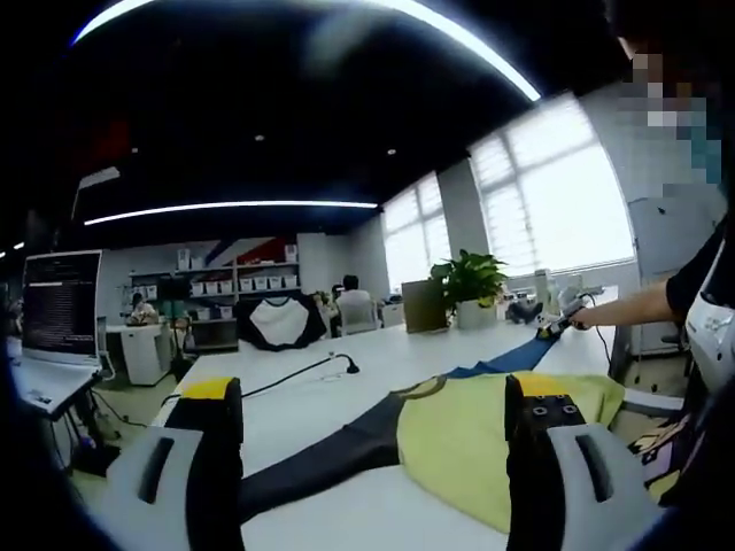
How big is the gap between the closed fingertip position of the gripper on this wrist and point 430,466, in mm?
216

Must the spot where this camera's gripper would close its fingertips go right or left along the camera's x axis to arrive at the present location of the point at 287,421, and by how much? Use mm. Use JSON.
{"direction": "left", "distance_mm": 160}

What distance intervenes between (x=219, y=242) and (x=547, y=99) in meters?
6.36

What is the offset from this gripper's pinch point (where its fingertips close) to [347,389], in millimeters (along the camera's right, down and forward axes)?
(-65, 226, 395)

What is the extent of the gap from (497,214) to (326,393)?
9.036ft

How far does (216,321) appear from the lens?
165.14 inches

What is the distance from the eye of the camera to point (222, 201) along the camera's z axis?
326.2 cm

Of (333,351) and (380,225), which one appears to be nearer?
(333,351)

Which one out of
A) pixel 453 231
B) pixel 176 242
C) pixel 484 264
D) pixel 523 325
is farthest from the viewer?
pixel 176 242

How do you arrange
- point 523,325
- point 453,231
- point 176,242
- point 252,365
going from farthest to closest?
point 176,242
point 453,231
point 523,325
point 252,365

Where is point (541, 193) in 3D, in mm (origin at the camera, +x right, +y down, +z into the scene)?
(1749, -836, 2016)

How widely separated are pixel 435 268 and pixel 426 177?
2.92 meters

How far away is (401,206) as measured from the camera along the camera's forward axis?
4.25 meters

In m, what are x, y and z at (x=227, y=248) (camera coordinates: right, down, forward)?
(-3.364, -0.547, 4.744)

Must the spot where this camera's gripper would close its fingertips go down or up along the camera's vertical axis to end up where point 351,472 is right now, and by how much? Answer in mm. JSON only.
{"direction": "down", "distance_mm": 195}

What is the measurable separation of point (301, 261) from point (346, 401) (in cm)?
513.0

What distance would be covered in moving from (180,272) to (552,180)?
636.2 cm

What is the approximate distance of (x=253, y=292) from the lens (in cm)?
457.6

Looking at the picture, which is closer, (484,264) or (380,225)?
(484,264)

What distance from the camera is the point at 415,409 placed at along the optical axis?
0.38 meters

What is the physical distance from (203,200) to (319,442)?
426.9cm

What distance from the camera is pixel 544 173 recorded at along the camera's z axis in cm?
192.8

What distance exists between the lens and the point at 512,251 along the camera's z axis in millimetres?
2429

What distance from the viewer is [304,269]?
5.27 meters

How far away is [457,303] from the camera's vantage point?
1064 millimetres

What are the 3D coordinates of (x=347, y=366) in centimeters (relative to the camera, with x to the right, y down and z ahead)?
(-8.8, 29.0, 70.3)

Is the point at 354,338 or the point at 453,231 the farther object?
the point at 453,231
